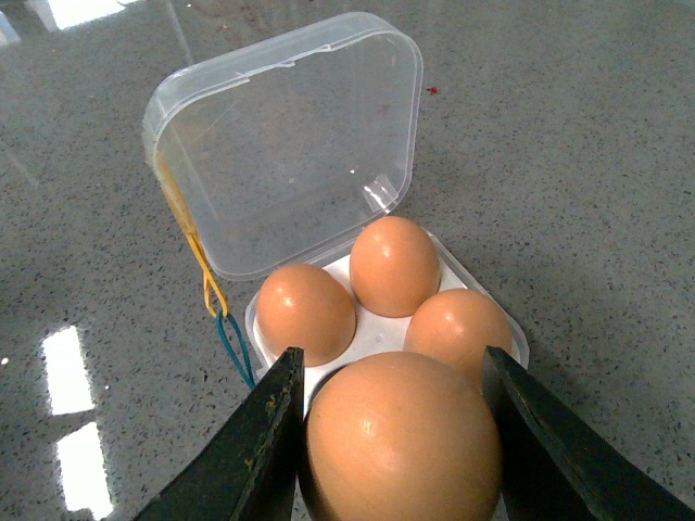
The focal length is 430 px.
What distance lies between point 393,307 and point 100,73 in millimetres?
436

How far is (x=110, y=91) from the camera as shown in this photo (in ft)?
1.375

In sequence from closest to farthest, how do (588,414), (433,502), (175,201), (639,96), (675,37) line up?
(433,502)
(175,201)
(588,414)
(639,96)
(675,37)

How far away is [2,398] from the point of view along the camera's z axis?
22.5 cm

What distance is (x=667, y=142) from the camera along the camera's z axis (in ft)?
0.982

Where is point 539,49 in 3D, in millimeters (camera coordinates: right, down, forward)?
(178, -202, 400)

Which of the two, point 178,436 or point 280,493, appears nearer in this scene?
point 280,493

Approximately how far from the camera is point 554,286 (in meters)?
0.235

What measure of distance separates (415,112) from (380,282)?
0.072 metres

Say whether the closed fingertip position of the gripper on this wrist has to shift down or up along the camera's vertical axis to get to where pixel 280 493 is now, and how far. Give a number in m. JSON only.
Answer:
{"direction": "down", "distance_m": 0.020}

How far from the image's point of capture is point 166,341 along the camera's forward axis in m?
0.237

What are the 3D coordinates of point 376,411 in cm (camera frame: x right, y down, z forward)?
(0.5, 2.6, 7.6)

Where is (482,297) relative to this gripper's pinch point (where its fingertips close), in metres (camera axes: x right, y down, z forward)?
(0.044, -0.010, 0.067)

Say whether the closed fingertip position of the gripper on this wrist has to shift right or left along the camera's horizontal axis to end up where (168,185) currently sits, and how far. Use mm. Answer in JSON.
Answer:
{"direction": "left", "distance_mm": 68}

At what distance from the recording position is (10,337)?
0.814 feet

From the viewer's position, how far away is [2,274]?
279 mm

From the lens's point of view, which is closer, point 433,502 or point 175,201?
point 433,502

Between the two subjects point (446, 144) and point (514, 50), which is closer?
point (446, 144)

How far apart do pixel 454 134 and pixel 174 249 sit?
0.725 feet

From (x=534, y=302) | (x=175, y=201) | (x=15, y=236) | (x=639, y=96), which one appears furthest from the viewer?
(x=639, y=96)

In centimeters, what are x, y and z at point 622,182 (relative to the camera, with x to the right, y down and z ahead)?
(17.8, -5.4, 27.8)

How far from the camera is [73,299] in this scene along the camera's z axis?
26.2cm

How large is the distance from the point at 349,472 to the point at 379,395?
0.014 metres

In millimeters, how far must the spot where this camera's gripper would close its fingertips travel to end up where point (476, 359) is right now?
69

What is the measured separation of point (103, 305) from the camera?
257mm

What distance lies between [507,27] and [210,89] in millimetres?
414
